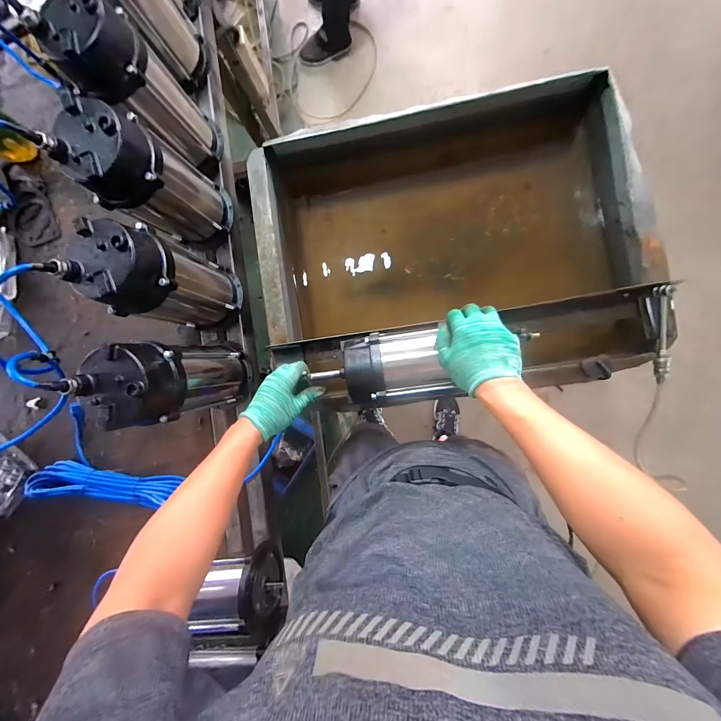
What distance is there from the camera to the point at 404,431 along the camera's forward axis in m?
1.382

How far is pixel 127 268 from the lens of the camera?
1.339 ft

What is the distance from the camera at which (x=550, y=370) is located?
577mm

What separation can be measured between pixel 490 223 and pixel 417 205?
7.44 inches

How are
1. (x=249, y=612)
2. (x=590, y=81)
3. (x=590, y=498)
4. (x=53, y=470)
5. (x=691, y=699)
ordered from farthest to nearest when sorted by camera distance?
(x=53, y=470), (x=590, y=81), (x=249, y=612), (x=590, y=498), (x=691, y=699)

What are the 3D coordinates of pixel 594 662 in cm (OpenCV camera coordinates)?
(12.8, 16.5, 16.5)

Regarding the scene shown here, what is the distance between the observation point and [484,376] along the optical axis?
41.6 cm

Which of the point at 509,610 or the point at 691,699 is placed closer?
the point at 691,699

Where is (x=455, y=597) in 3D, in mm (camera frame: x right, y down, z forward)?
(72, 178, 228)

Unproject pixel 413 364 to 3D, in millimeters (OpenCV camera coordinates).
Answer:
(85, 6, 490)

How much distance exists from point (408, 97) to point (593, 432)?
1601 mm

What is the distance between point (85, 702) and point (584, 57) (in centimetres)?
201.9

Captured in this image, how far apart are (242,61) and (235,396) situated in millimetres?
925

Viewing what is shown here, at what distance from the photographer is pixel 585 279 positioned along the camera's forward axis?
2.219 feet

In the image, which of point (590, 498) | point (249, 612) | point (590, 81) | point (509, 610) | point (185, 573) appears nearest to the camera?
point (509, 610)

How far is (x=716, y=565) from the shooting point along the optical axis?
0.244 meters

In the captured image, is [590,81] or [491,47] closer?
[590,81]

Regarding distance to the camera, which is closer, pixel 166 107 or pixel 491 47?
pixel 166 107

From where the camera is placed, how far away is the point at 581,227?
0.679 m

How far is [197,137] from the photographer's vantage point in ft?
1.943

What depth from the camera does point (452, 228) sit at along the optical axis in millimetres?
783

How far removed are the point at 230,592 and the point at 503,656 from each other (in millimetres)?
494

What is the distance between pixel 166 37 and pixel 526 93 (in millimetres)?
711
